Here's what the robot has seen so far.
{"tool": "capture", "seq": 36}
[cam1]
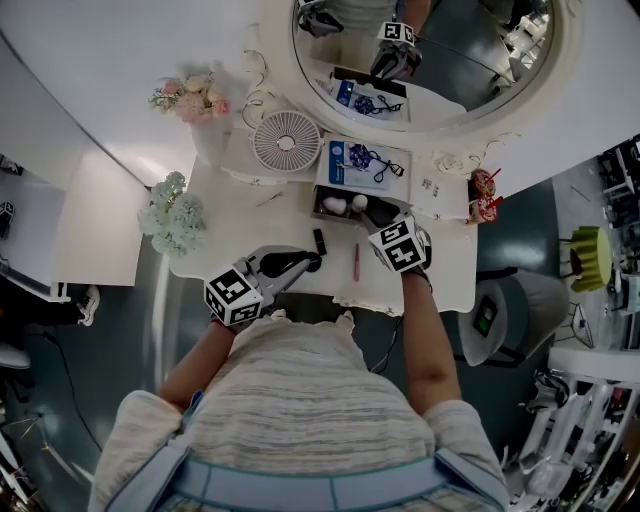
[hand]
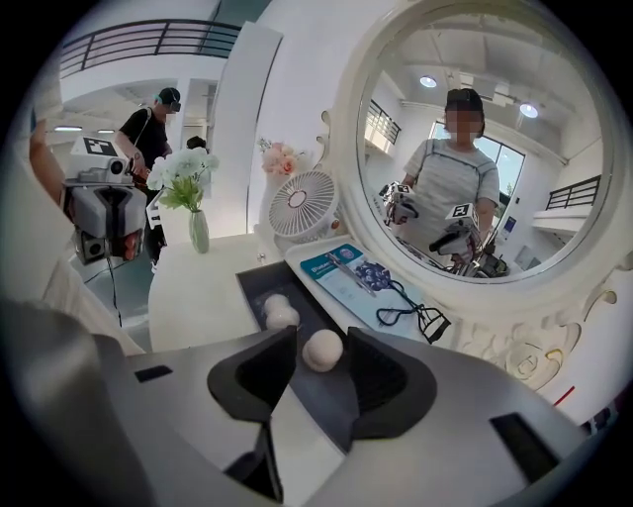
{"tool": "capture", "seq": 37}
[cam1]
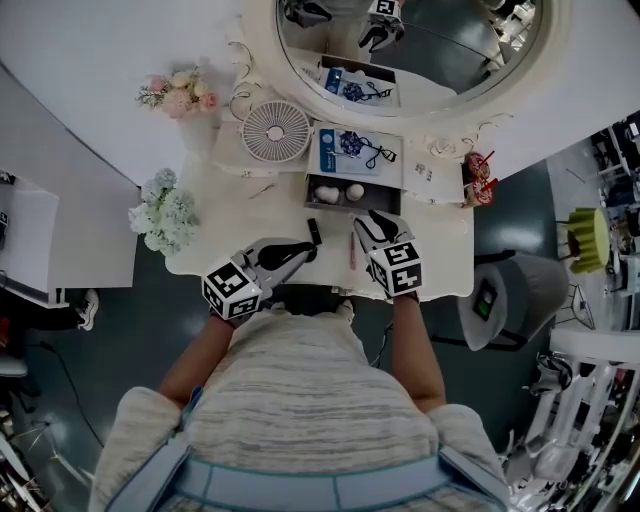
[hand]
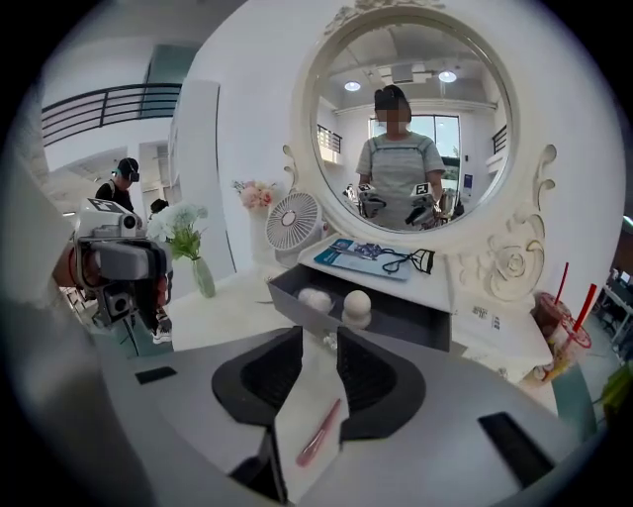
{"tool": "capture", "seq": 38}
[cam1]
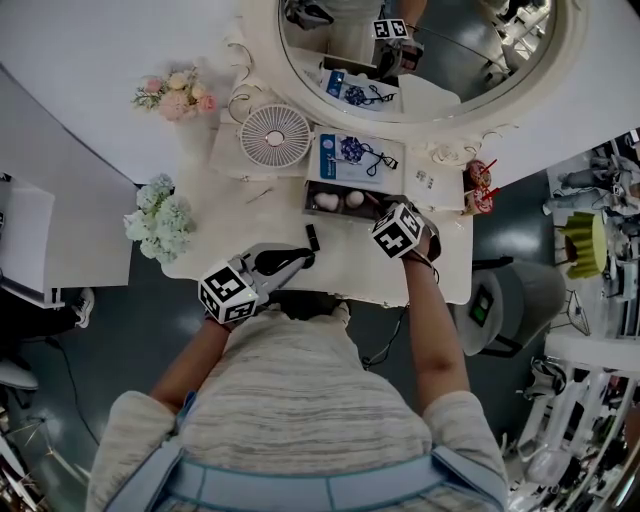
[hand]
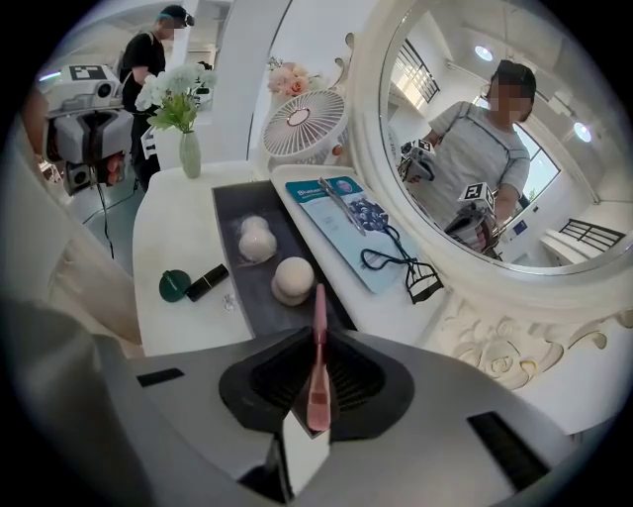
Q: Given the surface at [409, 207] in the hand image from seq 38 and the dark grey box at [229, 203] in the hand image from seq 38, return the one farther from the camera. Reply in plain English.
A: the surface at [409, 207] in the hand image from seq 38
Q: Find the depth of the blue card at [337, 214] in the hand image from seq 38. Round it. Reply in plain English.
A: The camera is 6 inches from the blue card at [337, 214] in the hand image from seq 38.
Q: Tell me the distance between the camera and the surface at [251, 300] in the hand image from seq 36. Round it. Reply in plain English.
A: Close to 7 inches.
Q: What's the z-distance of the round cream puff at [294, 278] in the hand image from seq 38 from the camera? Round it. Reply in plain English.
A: About 5 inches.
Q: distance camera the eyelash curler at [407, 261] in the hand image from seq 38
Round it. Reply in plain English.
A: 6 inches.
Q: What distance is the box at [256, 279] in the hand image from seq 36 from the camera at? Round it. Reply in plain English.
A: The box at [256, 279] in the hand image from seq 36 sits about 8 inches away.
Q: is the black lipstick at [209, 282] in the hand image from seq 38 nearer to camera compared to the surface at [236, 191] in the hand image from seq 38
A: No.
